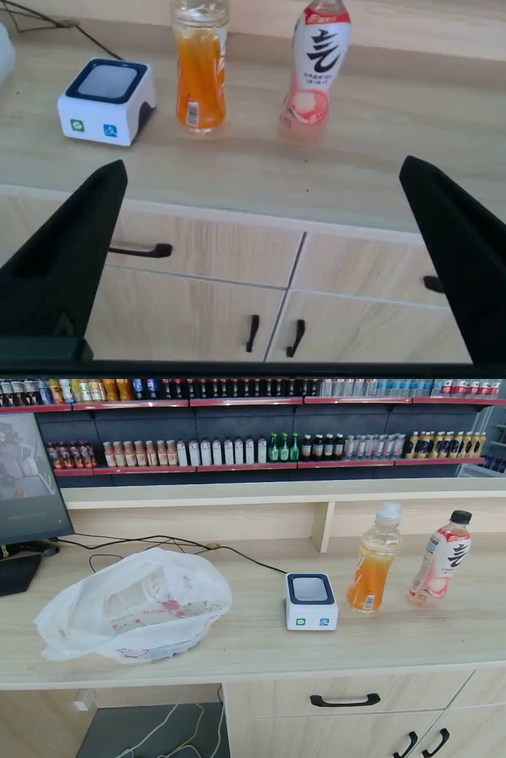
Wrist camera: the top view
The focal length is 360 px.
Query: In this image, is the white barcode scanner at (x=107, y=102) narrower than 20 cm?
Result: yes
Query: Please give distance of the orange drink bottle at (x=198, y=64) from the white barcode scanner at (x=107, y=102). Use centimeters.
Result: 12.6 cm
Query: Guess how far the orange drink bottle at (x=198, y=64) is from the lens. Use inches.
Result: 16.6 in
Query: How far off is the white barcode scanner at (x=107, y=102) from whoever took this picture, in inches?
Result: 17.4 in
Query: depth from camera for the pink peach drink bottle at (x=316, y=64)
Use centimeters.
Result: 41.3 cm
